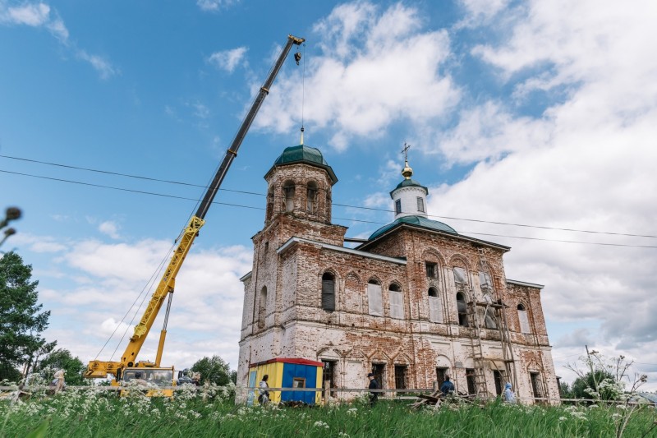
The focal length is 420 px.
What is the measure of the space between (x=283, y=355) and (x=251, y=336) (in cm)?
328

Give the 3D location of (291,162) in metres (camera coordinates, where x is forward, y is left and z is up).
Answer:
(22.50, 1.98, 3.07)

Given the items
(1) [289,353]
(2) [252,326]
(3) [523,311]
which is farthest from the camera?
(3) [523,311]

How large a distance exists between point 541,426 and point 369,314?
14.8 m

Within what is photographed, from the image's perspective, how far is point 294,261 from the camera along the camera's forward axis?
19109mm

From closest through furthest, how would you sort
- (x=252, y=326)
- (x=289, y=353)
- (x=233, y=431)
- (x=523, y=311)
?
(x=233, y=431)
(x=289, y=353)
(x=252, y=326)
(x=523, y=311)

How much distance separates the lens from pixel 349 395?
17.7 m

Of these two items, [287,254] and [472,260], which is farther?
[472,260]

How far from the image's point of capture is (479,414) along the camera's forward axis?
549cm

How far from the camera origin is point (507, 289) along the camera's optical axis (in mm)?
25703

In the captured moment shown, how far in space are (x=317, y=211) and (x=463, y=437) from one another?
17.5 m

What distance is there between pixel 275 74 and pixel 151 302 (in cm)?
1264

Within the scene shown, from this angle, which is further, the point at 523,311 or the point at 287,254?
the point at 523,311

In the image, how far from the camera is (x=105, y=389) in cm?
633

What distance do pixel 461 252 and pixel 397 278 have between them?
16.6 ft

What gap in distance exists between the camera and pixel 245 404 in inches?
253

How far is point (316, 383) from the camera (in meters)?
15.0

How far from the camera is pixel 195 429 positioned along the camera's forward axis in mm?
4906

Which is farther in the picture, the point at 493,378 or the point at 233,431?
the point at 493,378

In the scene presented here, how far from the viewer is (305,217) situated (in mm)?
21531

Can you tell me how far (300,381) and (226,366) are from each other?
44.3m

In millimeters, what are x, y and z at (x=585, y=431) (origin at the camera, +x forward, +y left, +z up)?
(5027, -3117, -2575)

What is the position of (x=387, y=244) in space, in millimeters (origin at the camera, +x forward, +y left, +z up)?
(23500, -3323, -1441)
